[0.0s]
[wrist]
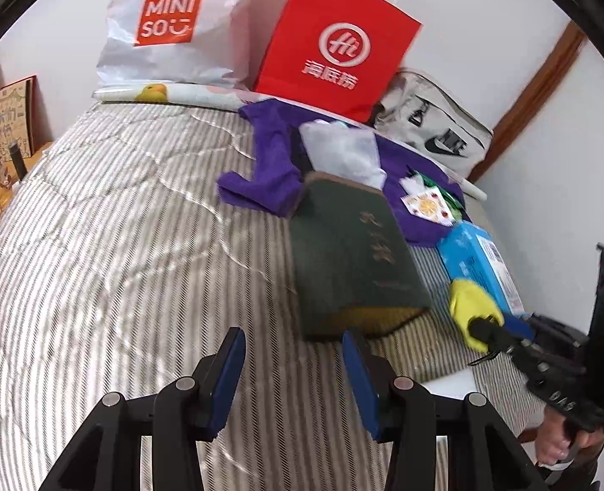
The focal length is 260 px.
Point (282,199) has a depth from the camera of 22.4 centimetres.
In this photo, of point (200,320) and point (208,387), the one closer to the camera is point (208,387).
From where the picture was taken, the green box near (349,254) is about 15.7 centimetres away.
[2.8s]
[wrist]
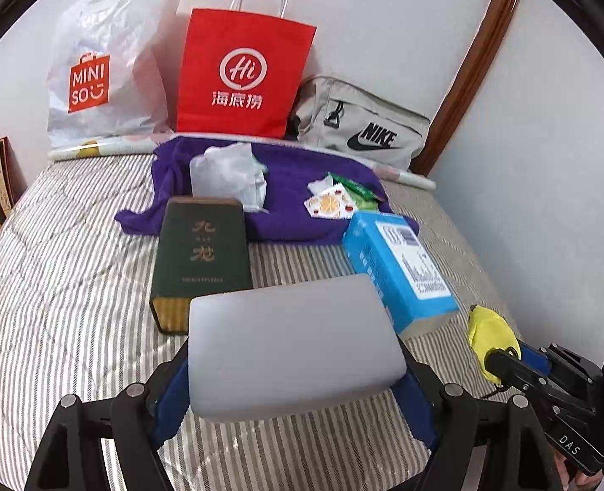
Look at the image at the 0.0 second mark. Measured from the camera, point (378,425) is 6.1 centimetres away.
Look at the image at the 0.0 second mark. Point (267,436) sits 12.8 centimetres from the camera.
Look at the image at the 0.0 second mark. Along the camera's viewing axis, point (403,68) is 41.4 centimetres out.
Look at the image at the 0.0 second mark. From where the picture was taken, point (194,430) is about 5.7 centimetres away.
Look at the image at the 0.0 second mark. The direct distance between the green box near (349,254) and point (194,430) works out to 12.7 centimetres.
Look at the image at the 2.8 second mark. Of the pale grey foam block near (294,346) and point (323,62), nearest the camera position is the pale grey foam block near (294,346).
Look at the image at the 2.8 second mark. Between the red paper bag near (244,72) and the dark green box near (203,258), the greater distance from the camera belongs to the red paper bag.
